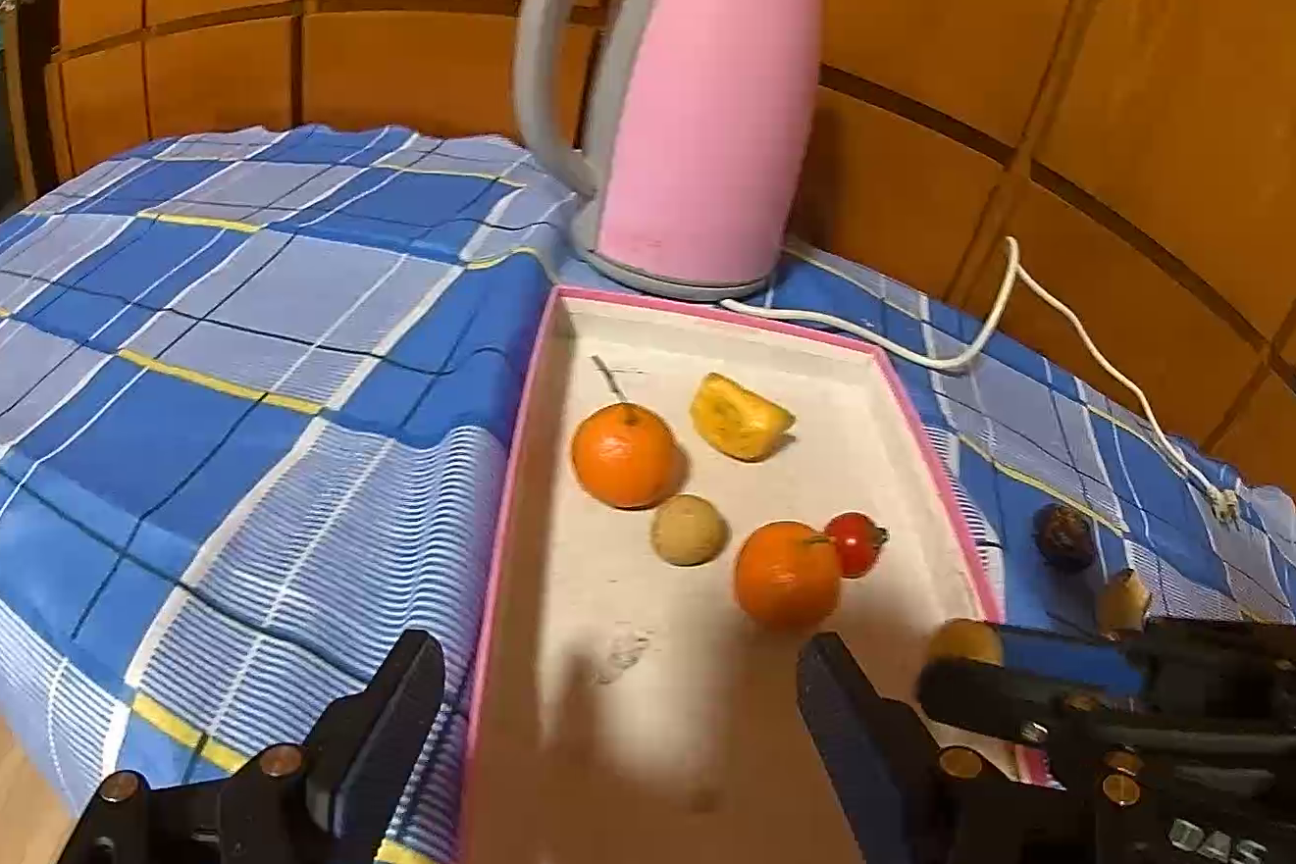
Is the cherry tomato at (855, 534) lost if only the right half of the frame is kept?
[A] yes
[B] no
B
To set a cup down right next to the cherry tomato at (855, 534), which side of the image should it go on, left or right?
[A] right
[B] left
A
